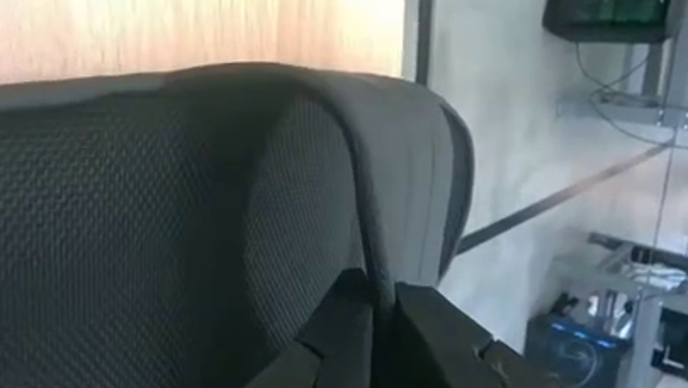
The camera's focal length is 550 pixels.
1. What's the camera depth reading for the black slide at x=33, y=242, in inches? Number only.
4.4
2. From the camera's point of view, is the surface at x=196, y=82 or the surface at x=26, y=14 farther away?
surface at x=196, y=82
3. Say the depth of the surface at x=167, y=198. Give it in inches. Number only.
5.1
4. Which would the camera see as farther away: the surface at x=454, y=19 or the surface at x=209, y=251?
surface at x=454, y=19
